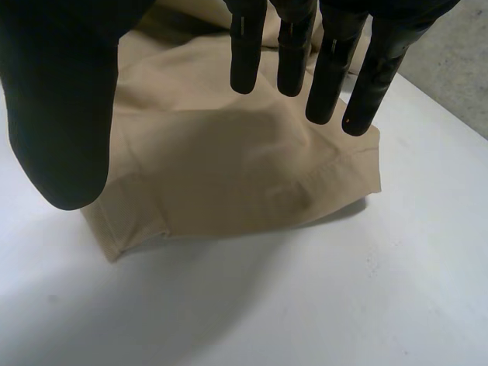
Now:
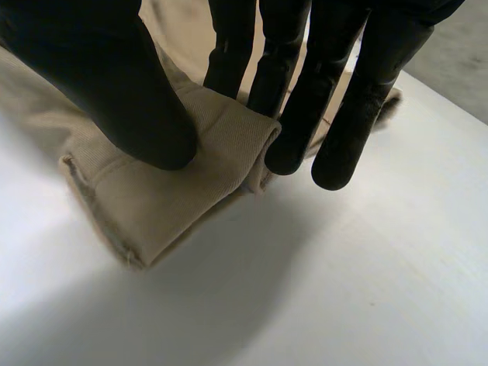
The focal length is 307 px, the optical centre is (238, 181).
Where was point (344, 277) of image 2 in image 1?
[358, 301]
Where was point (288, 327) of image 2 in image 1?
[304, 350]
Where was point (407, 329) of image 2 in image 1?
[418, 357]
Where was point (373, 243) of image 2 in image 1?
[387, 269]
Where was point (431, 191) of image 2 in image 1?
[445, 217]
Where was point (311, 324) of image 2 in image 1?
[326, 348]
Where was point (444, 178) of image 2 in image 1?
[458, 205]
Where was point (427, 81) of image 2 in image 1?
[443, 102]
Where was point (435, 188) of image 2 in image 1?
[449, 215]
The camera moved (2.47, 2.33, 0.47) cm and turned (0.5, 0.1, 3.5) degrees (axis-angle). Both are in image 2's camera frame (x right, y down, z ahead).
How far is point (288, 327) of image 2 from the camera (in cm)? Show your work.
Match in image 1: (304, 350)
Lens distortion: small
Corrected for the turn = (304, 350) rotated by (-0.5, -0.1, -3.5) degrees = (314, 349)
Disparity in x = 314 − 288 = 26 px
Pixels from centre = 314 − 238 = 76 px
Depth = (focal length × move right − pixels from centre × move ahead) ÷ disparity = (307 × 2.47 − 76 × 0.47) ÷ 26 = (758.29 − 35.72) ÷ 26 = 722.57 ÷ 26 = 27.8 cm
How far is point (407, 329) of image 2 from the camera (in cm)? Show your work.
Match in image 1: (418, 357)
Lens distortion: small
Corrected for the turn = (418, 357) rotated by (-0.5, -0.1, -3.5) degrees = (429, 349)
Disparity in x = 429 − 407 = 22 px
Pixels from centre = 429 − 238 = 191 px
Depth = (focal length × move right − pixels from centre × move ahead) ÷ disparity = (307 × 2.47 − 191 × 0.47) ÷ 22 = (758.29 − 89.77) ÷ 22 = 668.52 ÷ 22 = 30.4 cm
